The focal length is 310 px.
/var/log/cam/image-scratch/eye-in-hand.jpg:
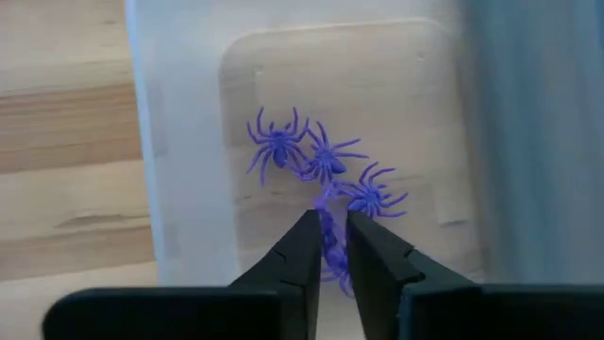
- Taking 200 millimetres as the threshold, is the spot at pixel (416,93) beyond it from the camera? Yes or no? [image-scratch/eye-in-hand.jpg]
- no
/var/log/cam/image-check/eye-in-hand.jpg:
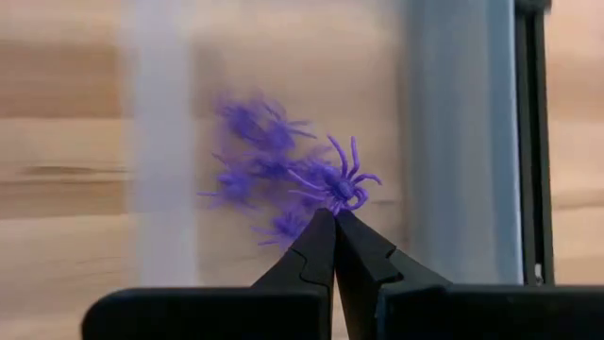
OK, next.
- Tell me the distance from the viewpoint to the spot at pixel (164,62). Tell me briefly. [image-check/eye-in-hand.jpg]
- 144 millimetres.
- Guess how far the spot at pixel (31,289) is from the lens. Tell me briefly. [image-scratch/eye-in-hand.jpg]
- Around 124 millimetres.
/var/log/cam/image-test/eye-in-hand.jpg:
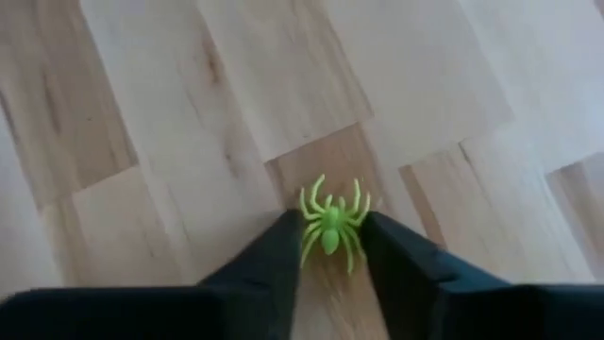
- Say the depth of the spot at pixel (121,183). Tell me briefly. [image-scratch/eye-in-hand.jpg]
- It's about 128 millimetres away.
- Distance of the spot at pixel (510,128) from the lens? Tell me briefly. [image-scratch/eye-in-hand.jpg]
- Roughly 142 millimetres from the viewpoint.
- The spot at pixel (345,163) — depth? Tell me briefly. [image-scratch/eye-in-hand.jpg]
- About 135 millimetres from the camera.
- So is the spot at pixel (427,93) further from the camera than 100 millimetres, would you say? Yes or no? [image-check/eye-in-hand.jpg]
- yes
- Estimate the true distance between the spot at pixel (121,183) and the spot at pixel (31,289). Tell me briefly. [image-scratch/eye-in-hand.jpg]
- Somewhere around 56 millimetres.
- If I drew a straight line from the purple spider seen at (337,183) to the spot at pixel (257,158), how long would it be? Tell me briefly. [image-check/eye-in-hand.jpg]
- About 42 millimetres apart.
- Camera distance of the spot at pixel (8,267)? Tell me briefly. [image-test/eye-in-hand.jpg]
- The depth is 110 millimetres.
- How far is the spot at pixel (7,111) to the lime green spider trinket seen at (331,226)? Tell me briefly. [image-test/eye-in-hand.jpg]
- It's about 127 millimetres.
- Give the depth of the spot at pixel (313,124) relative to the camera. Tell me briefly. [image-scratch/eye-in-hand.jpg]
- Looks like 135 millimetres.
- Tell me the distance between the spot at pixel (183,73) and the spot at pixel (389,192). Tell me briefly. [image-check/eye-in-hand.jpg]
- Around 119 millimetres.
